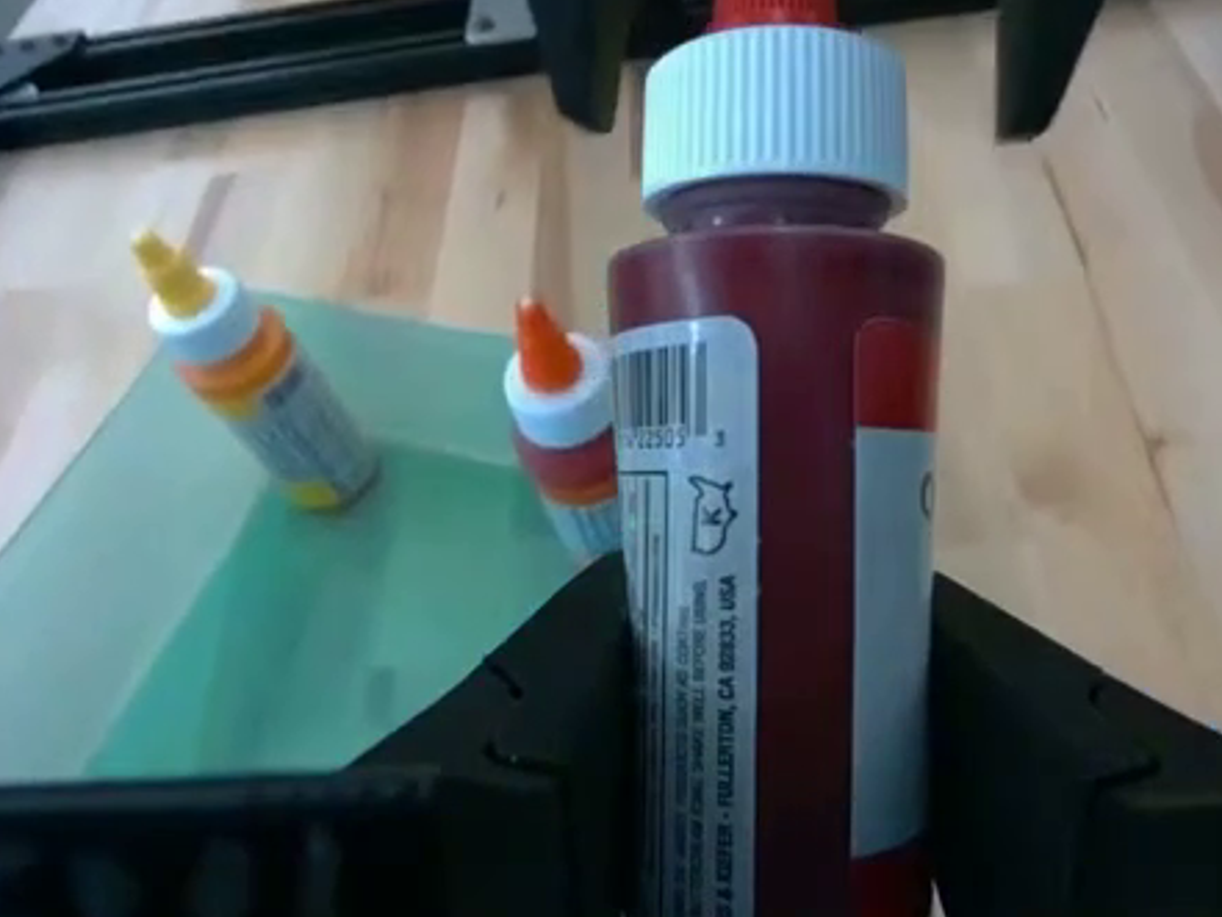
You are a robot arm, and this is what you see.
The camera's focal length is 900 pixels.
- From the camera's viewpoint, on which side of the white cap at (774, 95) is the larger yellow-and-orange bottle at (245, 367) located: left or right?
A. right B. left
- B.
- For someone opposite the camera, to bring the larger yellow-and-orange bottle at (245, 367) closer to the large red food coloring bottle at (780, 303), should I say move it to your right or left?
A. left B. right
- A.
